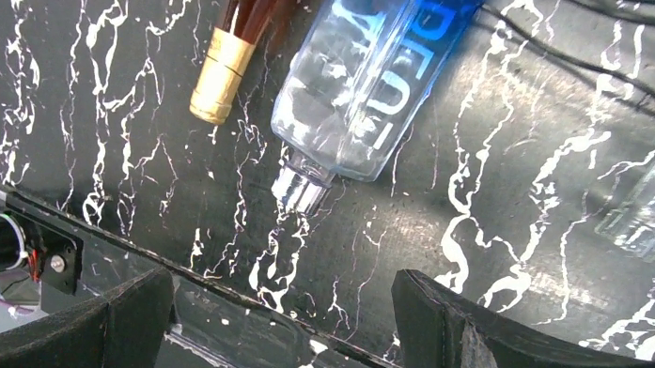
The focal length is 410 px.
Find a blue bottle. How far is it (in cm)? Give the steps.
Position in the image: (368, 88)
Edge pixels: (297, 53), (411, 120)
Size in the image = √((411 - 297)² + (120 - 53)²) = 132 px
True size ≈ 7.8 cm
Distance from the camera = focal length × true size / size in the image = 410 × 7.8 / 132 = 24.2 cm
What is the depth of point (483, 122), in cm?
27.0
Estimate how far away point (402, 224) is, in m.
0.303
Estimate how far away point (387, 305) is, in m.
0.321
